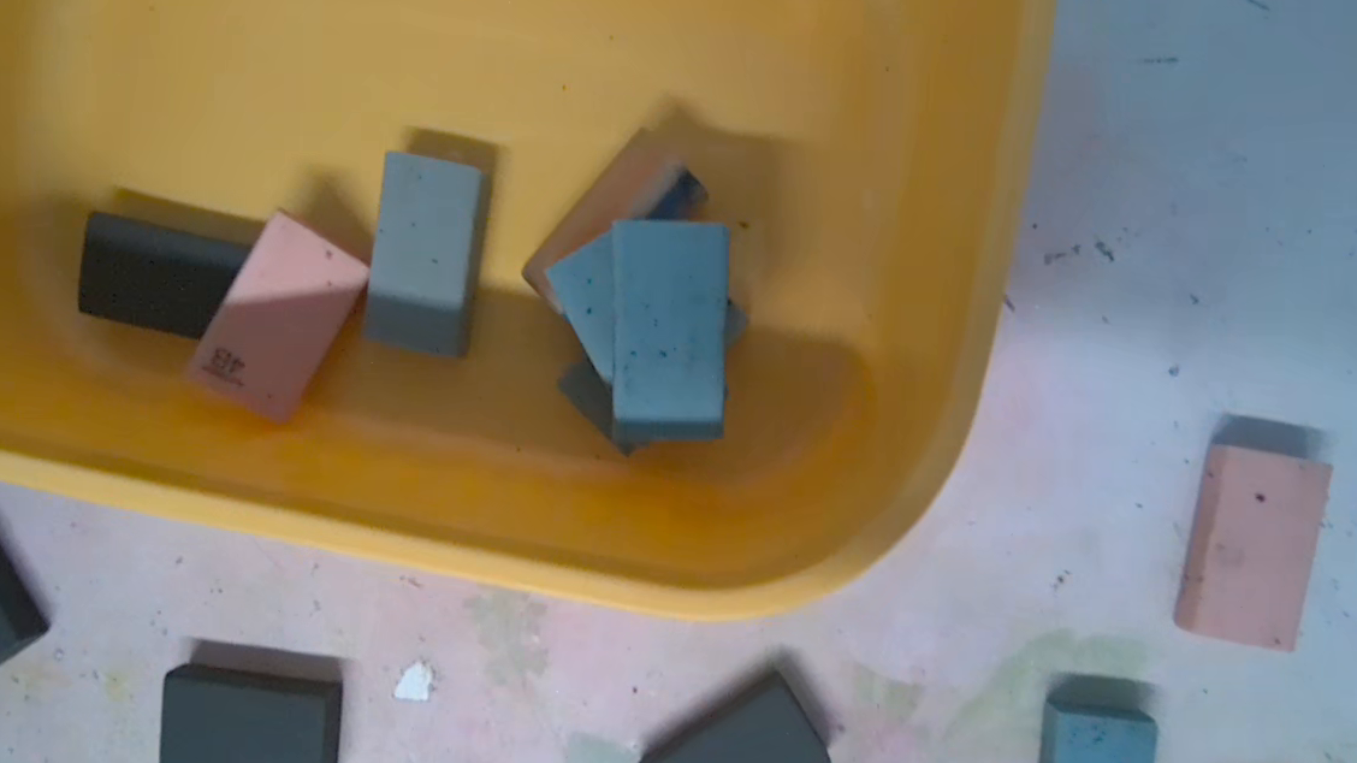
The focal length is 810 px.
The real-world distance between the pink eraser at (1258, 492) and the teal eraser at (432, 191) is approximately 21 centimeters.
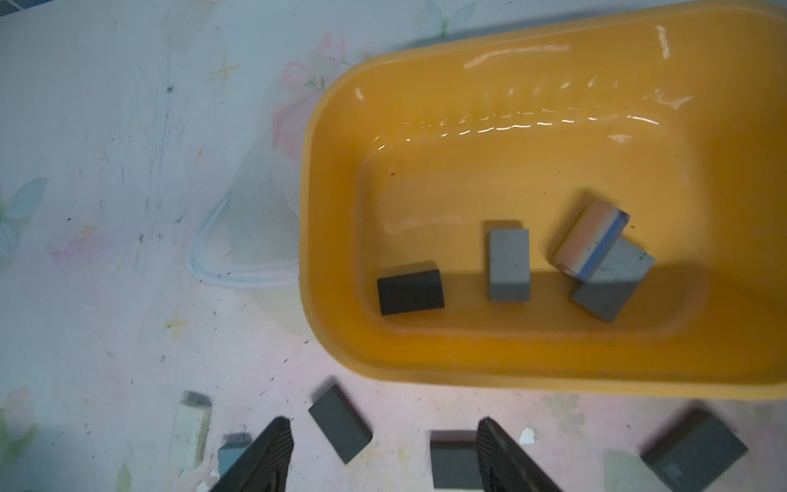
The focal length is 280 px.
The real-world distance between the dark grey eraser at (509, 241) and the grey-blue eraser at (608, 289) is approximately 6 centimeters.
